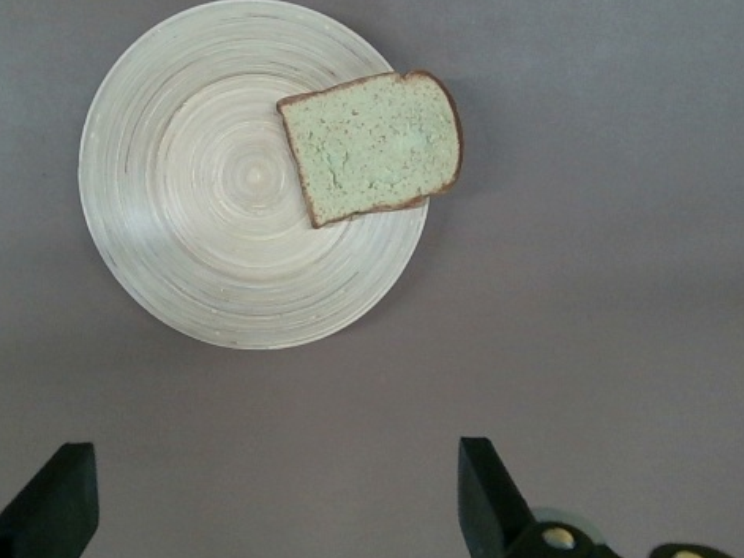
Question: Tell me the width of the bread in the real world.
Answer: Roughly 141 millimeters

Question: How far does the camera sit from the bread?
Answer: Roughly 502 millimeters

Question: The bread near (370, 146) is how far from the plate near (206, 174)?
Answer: Roughly 154 millimeters

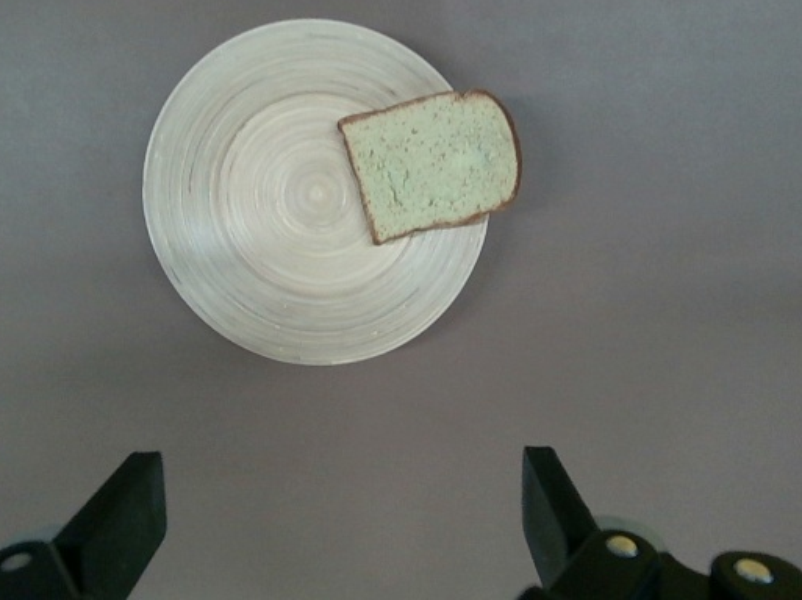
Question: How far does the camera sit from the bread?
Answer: Roughly 502 millimeters

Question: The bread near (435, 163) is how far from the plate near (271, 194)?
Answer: Roughly 157 millimeters

